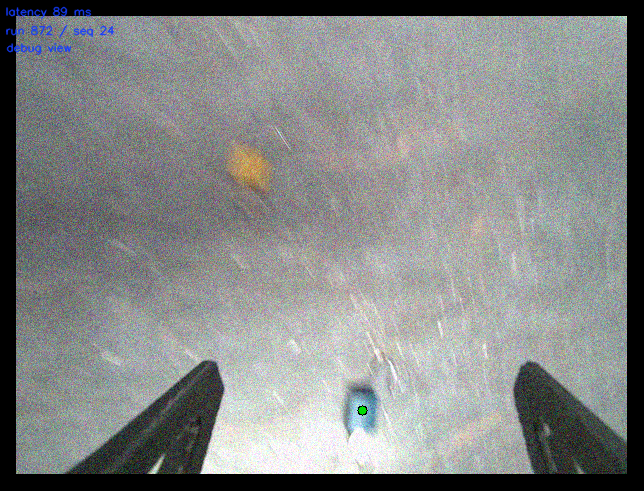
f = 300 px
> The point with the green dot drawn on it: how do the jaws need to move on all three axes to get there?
Left by 0.0 inches / down by 6.1 inches / forward by 3.4 inches
